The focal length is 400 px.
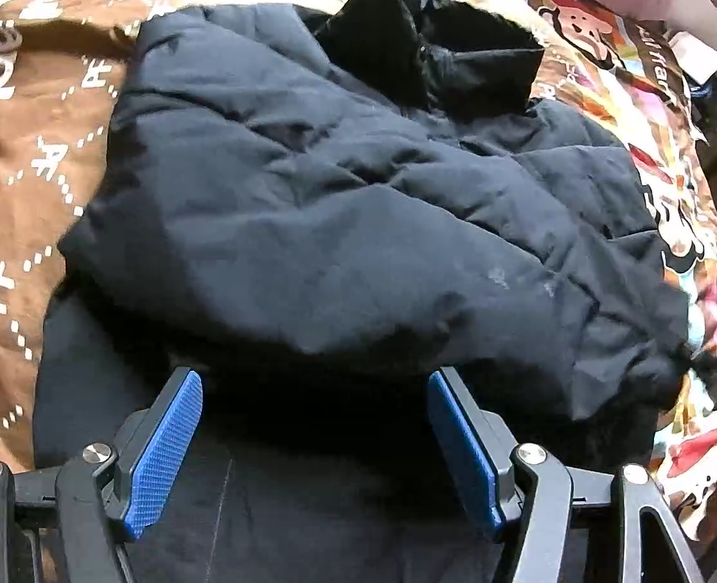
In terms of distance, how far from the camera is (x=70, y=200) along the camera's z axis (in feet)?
0.66

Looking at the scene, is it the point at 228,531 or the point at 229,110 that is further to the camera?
the point at 229,110

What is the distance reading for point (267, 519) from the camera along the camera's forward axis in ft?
0.59

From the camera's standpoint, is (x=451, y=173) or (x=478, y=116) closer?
(x=451, y=173)

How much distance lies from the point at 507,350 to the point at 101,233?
21.8cm

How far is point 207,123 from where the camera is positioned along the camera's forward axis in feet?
0.63

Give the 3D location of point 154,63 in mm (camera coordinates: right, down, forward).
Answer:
(-130, -150, 201)

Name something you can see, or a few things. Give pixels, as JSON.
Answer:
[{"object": "dark puffer jacket", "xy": [361, 223]}]

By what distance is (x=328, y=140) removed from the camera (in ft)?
0.75

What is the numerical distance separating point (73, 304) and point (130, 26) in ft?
0.85

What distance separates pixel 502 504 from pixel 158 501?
77 millimetres

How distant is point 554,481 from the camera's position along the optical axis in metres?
0.07

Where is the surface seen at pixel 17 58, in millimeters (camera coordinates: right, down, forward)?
(-346, -242, 235)

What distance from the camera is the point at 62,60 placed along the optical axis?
24.4cm

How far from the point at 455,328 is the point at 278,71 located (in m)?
0.20

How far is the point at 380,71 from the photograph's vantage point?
32.3 cm

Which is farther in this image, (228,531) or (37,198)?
(37,198)

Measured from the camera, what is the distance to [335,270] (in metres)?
0.18
